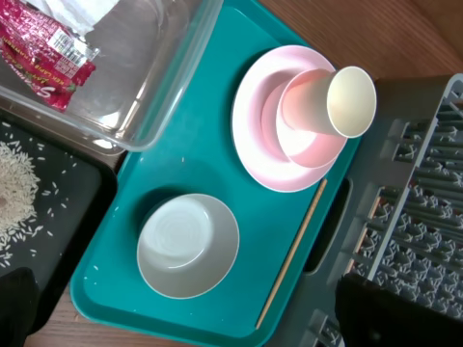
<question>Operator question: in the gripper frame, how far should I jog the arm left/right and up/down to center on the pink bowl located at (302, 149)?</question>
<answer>right by 14.9 cm / down by 7.9 cm</answer>
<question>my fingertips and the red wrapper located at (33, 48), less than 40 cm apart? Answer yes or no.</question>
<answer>yes</answer>
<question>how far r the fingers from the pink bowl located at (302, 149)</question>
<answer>35.4 cm</answer>
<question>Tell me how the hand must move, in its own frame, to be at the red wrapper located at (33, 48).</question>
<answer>left by 12.6 cm / up by 5.3 cm / forward by 20.2 cm</answer>
